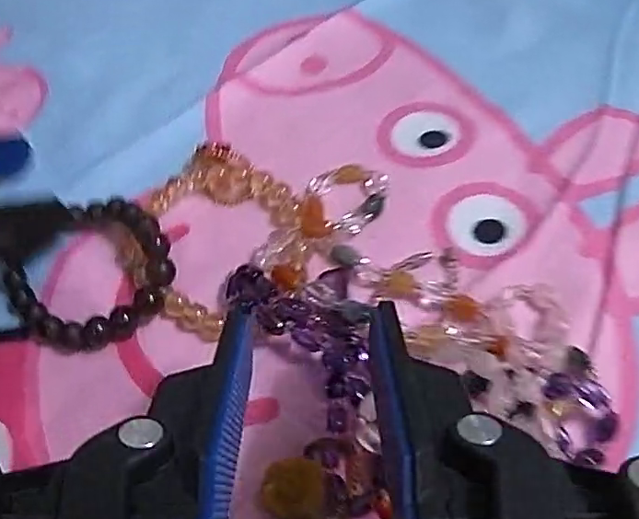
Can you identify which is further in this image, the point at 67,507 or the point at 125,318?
the point at 125,318

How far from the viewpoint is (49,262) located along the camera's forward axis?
18.3 centimetres

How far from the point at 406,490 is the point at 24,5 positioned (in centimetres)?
36.7

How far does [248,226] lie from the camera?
18.1cm

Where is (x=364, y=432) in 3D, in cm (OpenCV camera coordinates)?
(1.1, 4.3, 13.6)

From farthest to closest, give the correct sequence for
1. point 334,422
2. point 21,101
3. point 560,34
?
point 21,101 > point 560,34 > point 334,422

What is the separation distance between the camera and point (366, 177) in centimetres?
18.7

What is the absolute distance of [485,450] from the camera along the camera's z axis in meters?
0.074

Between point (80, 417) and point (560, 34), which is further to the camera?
point (560, 34)

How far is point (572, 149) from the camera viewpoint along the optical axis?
18.1 centimetres

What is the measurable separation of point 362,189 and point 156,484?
0.130 m

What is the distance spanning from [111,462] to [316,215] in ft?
0.399

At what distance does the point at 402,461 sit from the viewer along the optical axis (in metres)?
0.076

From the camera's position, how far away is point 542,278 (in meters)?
0.155

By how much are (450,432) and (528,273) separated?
0.303 feet

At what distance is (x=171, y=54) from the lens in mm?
243

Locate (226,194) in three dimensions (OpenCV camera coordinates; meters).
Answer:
(-0.032, -0.022, 0.190)
